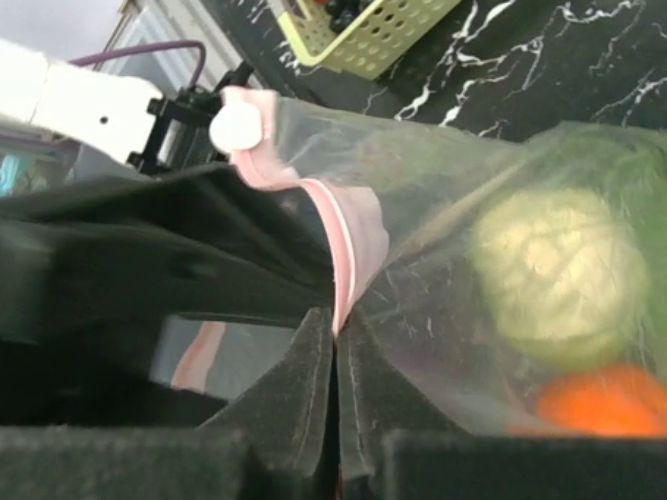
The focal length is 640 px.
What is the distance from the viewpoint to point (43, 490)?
3.3 cm

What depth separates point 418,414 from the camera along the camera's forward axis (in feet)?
0.28

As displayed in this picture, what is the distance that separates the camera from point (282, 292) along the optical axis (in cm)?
16.7

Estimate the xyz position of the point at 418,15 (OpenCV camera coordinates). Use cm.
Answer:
(6.8, -18.8, 50.3)

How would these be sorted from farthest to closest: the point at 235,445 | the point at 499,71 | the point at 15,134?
the point at 15,134, the point at 499,71, the point at 235,445

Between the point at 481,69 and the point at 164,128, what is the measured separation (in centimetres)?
25.8

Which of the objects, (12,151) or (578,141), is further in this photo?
(12,151)

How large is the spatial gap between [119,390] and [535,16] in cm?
41.9

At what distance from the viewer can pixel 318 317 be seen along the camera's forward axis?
135 mm

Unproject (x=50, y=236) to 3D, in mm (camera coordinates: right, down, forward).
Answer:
(-53, -3, 121)

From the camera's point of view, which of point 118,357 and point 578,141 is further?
point 578,141

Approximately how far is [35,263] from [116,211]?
3.2 centimetres

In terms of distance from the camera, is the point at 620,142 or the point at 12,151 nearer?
the point at 620,142

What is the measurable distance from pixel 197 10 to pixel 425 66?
328mm

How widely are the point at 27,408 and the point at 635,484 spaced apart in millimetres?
148

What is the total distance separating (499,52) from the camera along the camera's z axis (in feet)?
1.61

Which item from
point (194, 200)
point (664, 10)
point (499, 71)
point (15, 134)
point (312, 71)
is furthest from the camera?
point (15, 134)

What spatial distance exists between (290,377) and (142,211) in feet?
0.25

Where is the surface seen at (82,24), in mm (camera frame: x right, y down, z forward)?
(-317, -286, 799)

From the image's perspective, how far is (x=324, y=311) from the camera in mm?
145

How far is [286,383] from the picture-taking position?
9.7 cm

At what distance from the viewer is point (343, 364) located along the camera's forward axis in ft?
0.35

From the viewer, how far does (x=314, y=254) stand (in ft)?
0.65
